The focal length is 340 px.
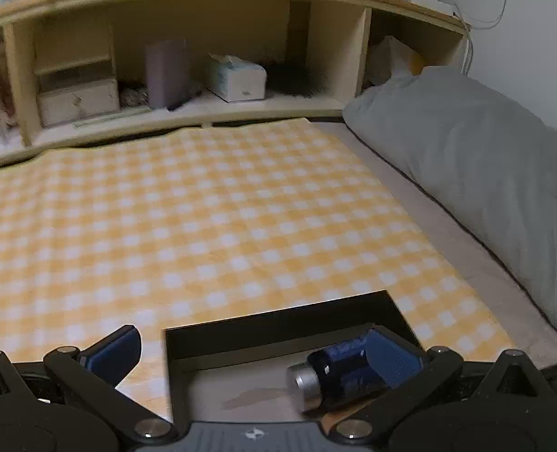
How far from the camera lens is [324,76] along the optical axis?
0.809 metres

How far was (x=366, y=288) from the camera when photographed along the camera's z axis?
37.8cm

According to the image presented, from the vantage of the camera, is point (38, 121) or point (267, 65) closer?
point (38, 121)

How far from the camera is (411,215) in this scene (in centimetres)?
50.7

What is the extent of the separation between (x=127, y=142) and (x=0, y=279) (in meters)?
0.366

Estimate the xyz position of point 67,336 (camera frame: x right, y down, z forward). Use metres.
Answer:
(-0.212, 0.109, 0.285)

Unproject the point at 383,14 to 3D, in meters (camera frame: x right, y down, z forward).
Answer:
(0.329, -0.644, 0.857)

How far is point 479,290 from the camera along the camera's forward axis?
1.304 ft

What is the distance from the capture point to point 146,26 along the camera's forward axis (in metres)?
0.660

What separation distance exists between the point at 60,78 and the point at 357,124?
0.633 metres

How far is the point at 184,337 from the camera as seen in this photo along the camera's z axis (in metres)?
0.253

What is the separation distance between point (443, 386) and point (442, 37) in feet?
3.351

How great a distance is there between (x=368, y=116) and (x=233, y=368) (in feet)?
1.771

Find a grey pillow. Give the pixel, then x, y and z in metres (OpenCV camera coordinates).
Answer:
[483, 153], at (0.337, -0.122, 0.478)

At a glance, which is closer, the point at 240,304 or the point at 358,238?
the point at 240,304

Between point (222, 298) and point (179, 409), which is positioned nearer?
point (179, 409)

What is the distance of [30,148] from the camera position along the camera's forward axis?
0.501m

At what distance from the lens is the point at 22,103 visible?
1.490 feet
